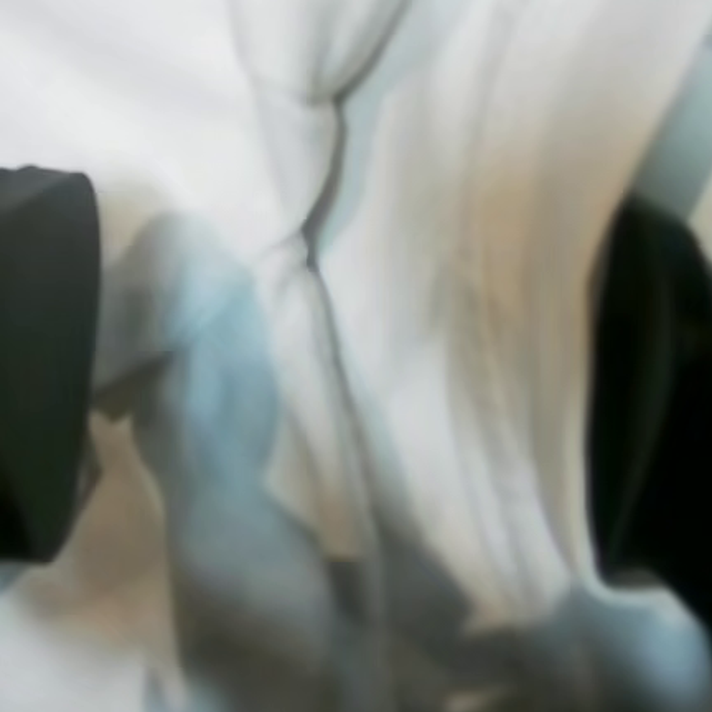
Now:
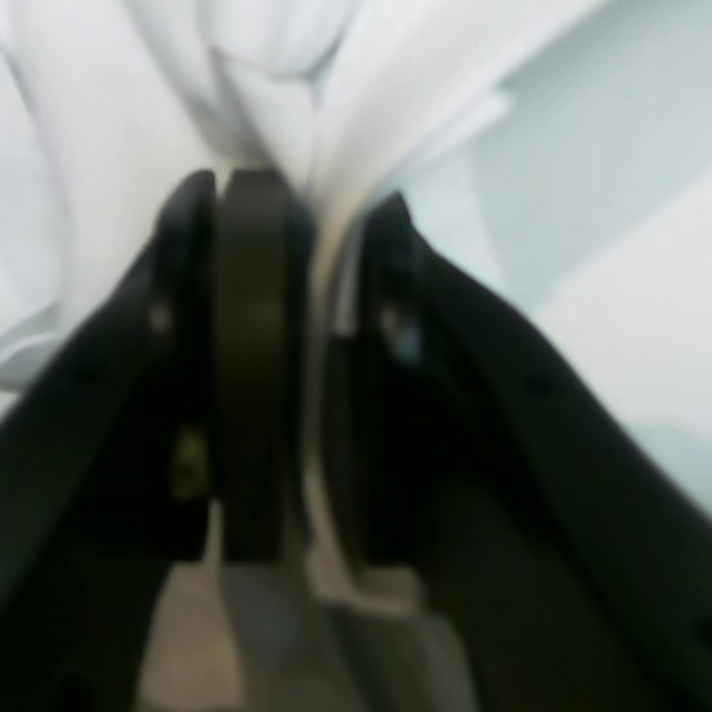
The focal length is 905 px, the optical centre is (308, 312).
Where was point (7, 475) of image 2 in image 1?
on the gripper
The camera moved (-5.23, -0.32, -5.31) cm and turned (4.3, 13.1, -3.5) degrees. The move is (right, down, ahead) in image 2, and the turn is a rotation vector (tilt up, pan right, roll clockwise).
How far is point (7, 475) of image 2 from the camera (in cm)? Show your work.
Match in image 1: it moves with the camera, so can't triangulate
Estimated depth ≈ 7.2 cm
